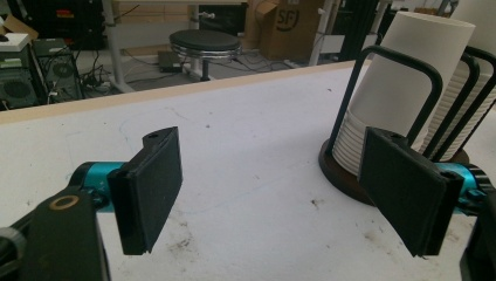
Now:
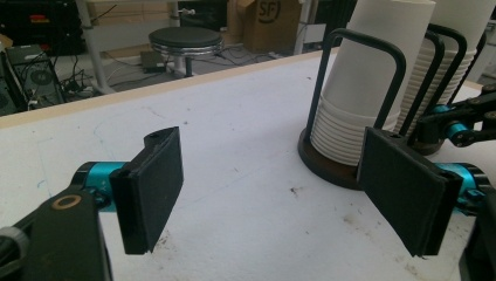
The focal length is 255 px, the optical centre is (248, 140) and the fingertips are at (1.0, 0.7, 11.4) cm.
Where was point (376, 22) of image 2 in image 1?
[411, 41]
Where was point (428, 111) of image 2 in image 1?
[456, 133]
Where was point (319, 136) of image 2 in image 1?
[342, 150]
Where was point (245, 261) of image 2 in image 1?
[266, 270]
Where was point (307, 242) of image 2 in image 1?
[328, 257]
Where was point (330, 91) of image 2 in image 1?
[357, 106]
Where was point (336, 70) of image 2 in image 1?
[365, 85]
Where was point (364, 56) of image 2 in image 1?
[396, 74]
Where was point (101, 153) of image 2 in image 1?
[125, 151]
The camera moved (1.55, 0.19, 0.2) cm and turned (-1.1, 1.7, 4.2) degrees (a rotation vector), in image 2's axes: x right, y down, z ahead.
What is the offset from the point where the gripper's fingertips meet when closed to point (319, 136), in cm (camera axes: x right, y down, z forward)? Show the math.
Same point in image 1: (342, 150)
Lens distortion: small
Corrected for the turn = (342, 150) rotated by (1.1, -1.7, -4.2) degrees = (334, 138)
Parallax in x = 334 - 319 = 15 px
Pixels from centre = 334 - 248 = 86 px
Depth = (focal length * move right - pixels from centre * move ahead) / parallax = (255 * 1.55 - 86 * 0.2) / 15 = (395.25 - 17.2) / 15 = 378.05 / 15 = 25.2 cm
Right of the camera = (x - centre x) * depth / focal length = (319 - 248) * 25.2 / 255 = 7.0 cm
Down from the camera = (y - centre y) * depth / focal length = (136 - 140) * 25.2 / 255 = -0.4 cm
Offset = (right, down, depth) - fingertips = (7.0, -0.4, 25.2) - (1.0, 0.7, 11.4) = (6.0, -1.1, 13.8) cm
Between the fingers? no
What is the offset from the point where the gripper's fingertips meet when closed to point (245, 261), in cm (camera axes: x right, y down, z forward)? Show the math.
Same point in image 1: (266, 270)
Lens distortion: small
Corrected for the turn = (266, 270) rotated by (1.1, -1.7, -4.2) degrees = (267, 262)
Parallax in x = 267 - 245 = 22 px
Pixels from centre = 267 - 248 = 19 px
Depth = (focal length * move right - pixels from centre * move ahead) / parallax = (255 * 1.55 - 19 * 0.2) / 22 = (395.25 - 3.8) / 22 = 391.45 / 22 = 17.8 cm
Right of the camera = (x - centre x) * depth / focal length = (245 - 248) * 17.8 / 255 = -0.2 cm
Down from the camera = (y - centre y) * depth / focal length = (261 - 140) * 17.8 / 255 = 8.4 cm
Offset = (right, down, depth) - fingertips = (-0.2, 8.4, 17.8) - (1.0, 0.7, 11.4) = (-1.2, 7.7, 6.4) cm
Between the fingers? no
